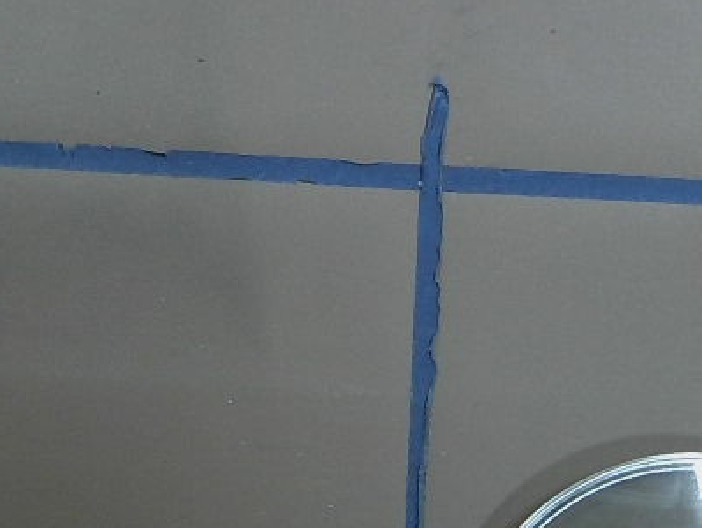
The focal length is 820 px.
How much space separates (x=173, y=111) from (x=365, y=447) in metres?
0.14

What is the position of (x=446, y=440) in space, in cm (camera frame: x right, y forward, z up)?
(3.5, 30.0, -6.6)

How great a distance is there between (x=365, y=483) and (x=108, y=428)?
0.10 m

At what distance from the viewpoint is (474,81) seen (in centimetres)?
31.5

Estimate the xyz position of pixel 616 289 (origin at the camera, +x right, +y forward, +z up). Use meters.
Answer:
(0.101, 0.306, -0.010)

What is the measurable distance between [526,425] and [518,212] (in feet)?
0.27

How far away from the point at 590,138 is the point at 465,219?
2.28 inches

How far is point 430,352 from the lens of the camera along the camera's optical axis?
0.30 meters

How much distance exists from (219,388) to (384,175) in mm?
100

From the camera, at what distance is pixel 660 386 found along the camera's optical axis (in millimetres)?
302

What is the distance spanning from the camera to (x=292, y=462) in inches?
11.81

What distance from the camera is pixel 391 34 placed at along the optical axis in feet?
1.04

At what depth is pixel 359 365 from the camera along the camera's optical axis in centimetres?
30.4

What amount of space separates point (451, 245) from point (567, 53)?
8.7cm

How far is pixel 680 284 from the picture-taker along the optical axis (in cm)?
30.6

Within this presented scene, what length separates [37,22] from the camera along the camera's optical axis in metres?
0.32

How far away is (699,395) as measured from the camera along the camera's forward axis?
0.30 metres

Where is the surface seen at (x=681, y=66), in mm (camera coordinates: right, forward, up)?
(129, 315, 77)
